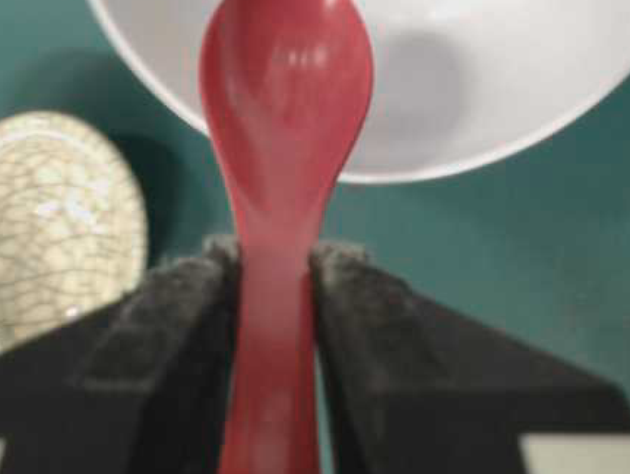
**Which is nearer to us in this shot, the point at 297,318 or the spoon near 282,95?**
point at 297,318

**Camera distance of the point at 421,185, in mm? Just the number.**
295

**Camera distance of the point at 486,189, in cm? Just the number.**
29

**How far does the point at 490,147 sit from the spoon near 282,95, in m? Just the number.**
0.06

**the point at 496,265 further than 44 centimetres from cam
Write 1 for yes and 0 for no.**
0

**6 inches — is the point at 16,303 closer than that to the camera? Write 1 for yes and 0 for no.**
0

